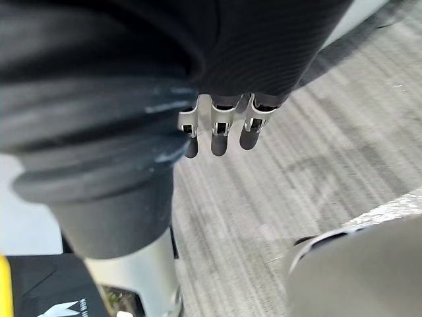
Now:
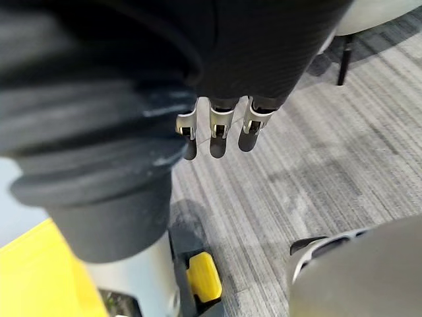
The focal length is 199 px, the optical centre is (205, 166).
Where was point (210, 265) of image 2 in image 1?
hidden
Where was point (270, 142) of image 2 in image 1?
[190, 172]
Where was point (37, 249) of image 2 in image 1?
out of view
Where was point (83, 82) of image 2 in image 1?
on the gripper
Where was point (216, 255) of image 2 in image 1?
hidden
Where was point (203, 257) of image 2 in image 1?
hidden
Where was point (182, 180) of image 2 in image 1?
hidden
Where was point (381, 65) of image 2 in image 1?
hidden
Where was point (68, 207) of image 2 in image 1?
on the gripper
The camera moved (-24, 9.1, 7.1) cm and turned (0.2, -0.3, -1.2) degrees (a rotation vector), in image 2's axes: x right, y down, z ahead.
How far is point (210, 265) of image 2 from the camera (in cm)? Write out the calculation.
Same point in image 1: hidden, so can't triangulate
Depth by eye ≈ 52.7 cm
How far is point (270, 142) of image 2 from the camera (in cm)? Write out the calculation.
Same point in image 1: (190, 172)
Lens distortion: small
Corrected for the turn = (190, 172) rotated by (-0.2, 0.3, 1.2) degrees = (191, 172)
Parallax in x = 191 - 270 = -79 px
Pixels from centre = 191 - 205 = -14 px
Depth = (focal length * move right - pixels from centre * move ahead) / parallax = (199 * (-24) - (-14) * 7.1) / (-79) = (-4776 - (-99.4)) / (-79) = -4676.6 / (-79) = 59.2 cm
